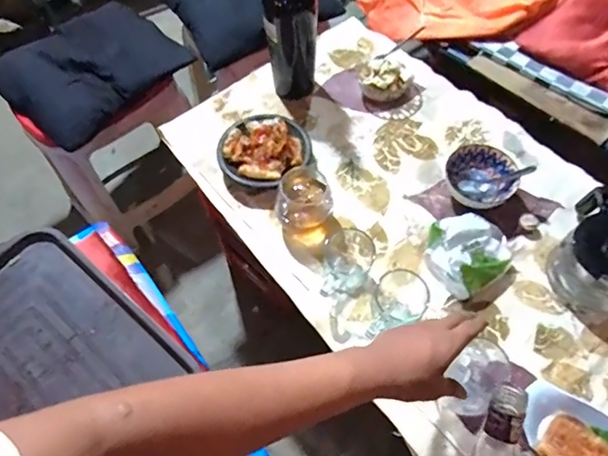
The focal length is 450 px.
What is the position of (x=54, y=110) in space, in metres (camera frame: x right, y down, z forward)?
(-0.537, -0.254, 0.964)

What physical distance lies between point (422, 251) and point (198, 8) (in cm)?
78.8

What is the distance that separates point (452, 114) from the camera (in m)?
0.825

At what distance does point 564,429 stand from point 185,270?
991 millimetres

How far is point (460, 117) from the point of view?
81.9 centimetres

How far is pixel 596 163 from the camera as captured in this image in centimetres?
117.6

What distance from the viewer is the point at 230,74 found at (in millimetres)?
1010

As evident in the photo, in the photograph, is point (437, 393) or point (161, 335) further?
point (161, 335)

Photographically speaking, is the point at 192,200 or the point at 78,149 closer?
the point at 78,149

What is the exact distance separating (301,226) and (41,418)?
0.461 meters

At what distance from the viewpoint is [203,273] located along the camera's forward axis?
1.190 meters

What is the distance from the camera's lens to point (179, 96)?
1047 mm

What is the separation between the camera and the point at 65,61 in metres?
0.915

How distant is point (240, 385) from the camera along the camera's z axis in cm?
33.3

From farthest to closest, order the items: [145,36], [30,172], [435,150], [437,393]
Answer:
[30,172], [145,36], [435,150], [437,393]

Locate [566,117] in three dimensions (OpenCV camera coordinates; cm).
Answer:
(56.5, -23.7, 96.5)

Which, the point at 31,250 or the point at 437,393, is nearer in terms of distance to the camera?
the point at 437,393

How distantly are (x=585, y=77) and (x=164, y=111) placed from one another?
3.091 ft

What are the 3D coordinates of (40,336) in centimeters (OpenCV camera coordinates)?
(-39.2, 16.2, 66.7)

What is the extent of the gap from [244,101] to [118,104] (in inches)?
10.92

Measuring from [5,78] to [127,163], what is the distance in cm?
54.2

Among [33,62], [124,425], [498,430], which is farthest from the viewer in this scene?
[33,62]

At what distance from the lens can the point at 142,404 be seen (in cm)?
28.1
